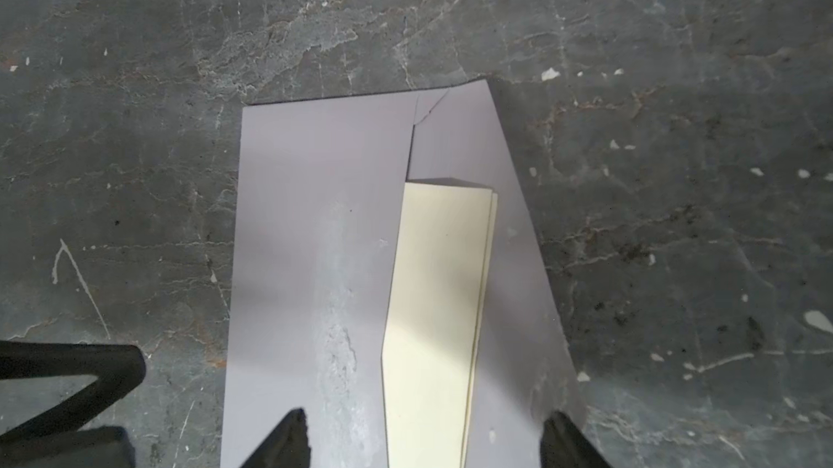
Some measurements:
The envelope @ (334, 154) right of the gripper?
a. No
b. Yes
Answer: a. No
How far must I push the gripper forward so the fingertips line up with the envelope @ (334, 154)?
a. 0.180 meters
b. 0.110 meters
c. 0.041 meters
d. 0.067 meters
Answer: b. 0.110 meters
